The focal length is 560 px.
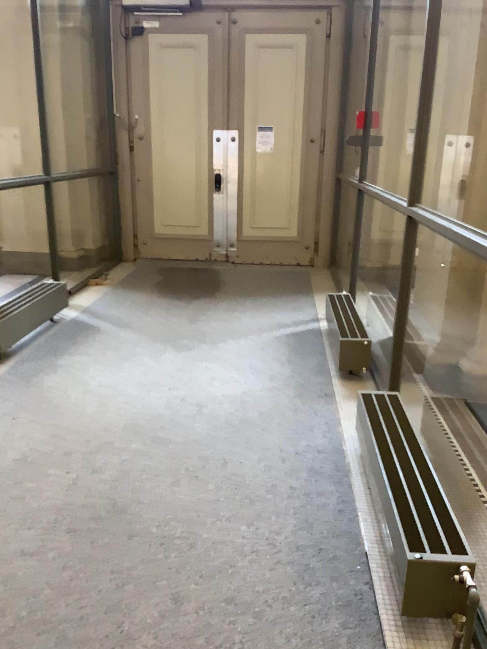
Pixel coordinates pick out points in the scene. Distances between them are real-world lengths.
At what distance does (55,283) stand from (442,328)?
10.1 ft

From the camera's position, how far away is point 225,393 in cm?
340

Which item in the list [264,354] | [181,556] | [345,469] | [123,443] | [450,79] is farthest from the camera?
[264,354]

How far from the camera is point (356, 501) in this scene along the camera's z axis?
238 cm

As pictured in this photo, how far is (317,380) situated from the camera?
3.62 metres

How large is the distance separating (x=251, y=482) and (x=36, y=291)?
2664 mm

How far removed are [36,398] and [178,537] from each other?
1.54 meters

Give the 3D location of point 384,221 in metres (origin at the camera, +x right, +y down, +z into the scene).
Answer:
(1.16, -0.85, 4.59)

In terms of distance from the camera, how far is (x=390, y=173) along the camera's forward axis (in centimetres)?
431

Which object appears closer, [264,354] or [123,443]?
[123,443]

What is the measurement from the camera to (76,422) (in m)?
3.02

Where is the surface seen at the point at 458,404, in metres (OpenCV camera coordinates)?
(1.01, 0.38, 2.65)

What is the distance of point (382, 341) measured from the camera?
360 centimetres

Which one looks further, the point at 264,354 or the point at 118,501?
the point at 264,354

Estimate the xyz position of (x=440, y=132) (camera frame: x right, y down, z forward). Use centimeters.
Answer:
(120, -117, 342)

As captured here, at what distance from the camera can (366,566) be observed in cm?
204

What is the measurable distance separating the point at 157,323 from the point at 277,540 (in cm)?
276

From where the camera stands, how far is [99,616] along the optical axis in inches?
70.5

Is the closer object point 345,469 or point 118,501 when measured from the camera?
point 118,501

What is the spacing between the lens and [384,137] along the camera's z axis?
4507 millimetres

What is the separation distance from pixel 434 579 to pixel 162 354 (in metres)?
2.66

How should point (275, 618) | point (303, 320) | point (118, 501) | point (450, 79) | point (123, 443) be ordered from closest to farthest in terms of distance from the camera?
point (275, 618) → point (118, 501) → point (123, 443) → point (450, 79) → point (303, 320)

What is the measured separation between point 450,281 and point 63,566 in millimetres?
2721
